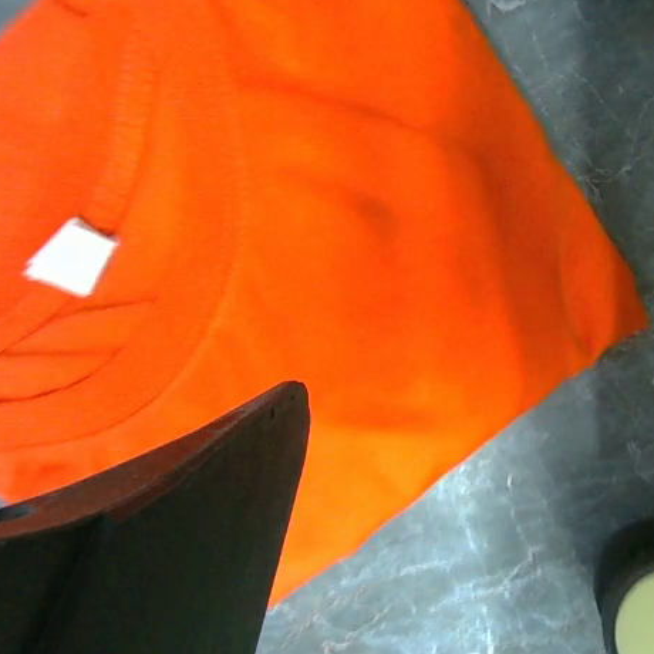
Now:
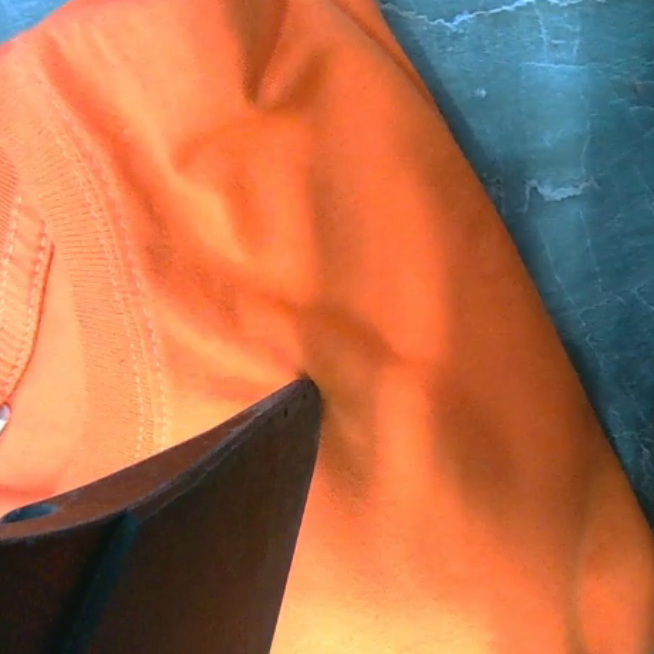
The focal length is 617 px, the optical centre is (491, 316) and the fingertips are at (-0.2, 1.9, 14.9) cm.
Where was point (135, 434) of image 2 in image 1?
[223, 232]
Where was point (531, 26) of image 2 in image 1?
out of view
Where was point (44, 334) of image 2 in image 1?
[148, 159]
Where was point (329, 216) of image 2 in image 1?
[359, 29]
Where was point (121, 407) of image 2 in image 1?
[212, 211]
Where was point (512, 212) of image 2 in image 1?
[482, 24]
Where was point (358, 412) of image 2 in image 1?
[384, 181]
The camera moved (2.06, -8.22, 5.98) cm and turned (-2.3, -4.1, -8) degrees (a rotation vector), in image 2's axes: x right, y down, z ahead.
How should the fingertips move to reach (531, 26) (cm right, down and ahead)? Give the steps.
In image 1: out of view, so can't triangulate
Depth by eye ~ 13.2 cm
Right of the camera = (x - centre x) * depth / focal length = (531 - 491) * 13.2 / 617 = 0.9 cm
Down from the camera = (y - centre y) * depth / focal length = (26 - 316) * 13.2 / 617 = -6.2 cm
From the fingertips = (right, down, depth) - fingertips = (0.9, -6.2, 13.2) - (-0.2, 1.9, 14.9) = (1.1, -8.1, -1.7) cm
Between the fingers? no
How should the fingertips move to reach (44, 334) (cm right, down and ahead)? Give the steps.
In image 1: (148, 159)
Lens distortion: small
With the camera's turn undone = (148, 159) rotated by (2.3, 4.1, 8) degrees = (226, 96)
Parallax in y = 96 - 334 = -238 px
Pixels from centre = 96 - 316 = -220 px
Depth = (focal length * move down - pixels from centre * move ahead) / parallax = (617 * (-8.22) - (-220) * 5.98) / (-238) = (-5071.74 - (-1315.6)) / (-238) = -3756.14 / (-238) = 15.8 cm
Right of the camera ~ -11.6 cm
Down from the camera ~ 0.5 cm
From the fingertips = (right, down, depth) - fingertips = (-11.6, 0.5, 15.8) - (-0.2, 1.9, 14.9) = (-11.4, -1.4, 0.9) cm
Between the fingers? no
